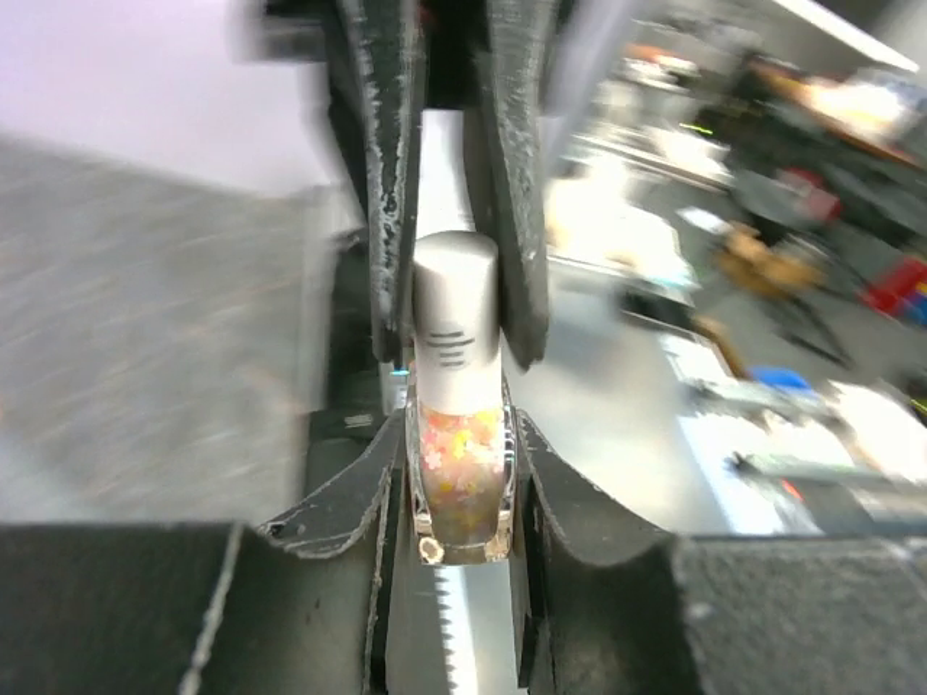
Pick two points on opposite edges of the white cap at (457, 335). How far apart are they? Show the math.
True size ≈ 3.3 cm
Endpoints: (453, 231), (460, 414)
Size in the image = √((460 − 453)² + (414 − 231)²) = 183 px
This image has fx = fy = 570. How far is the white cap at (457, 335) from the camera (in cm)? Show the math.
Depth = focal length × true size / size in the image = 570 × 3.3 / 183 = 10.3 cm
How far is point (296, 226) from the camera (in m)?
0.690
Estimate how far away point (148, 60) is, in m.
0.612
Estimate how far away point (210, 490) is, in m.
0.435
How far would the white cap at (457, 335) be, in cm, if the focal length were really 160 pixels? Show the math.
Depth = focal length × true size / size in the image = 160 × 3.3 / 183 = 2.9 cm
